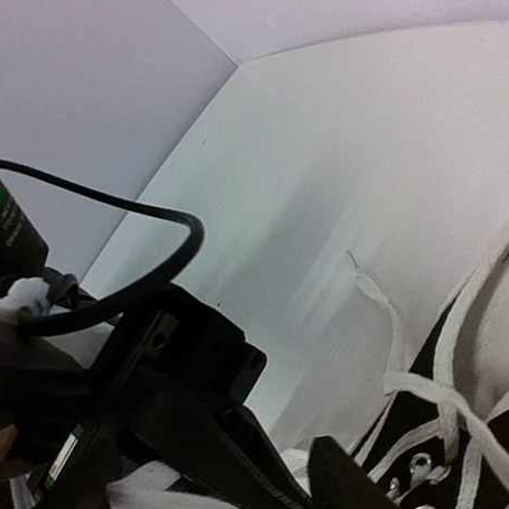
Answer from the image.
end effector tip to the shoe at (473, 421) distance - 3 in.
